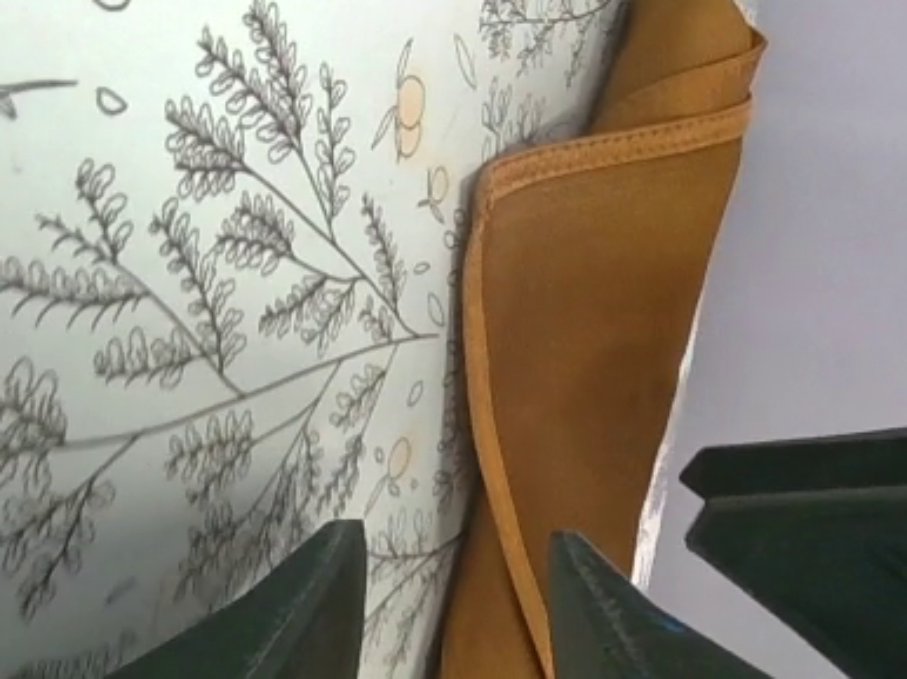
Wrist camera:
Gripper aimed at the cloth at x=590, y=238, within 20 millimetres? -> no
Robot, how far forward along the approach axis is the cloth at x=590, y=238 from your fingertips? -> Something like 9.2 centimetres.
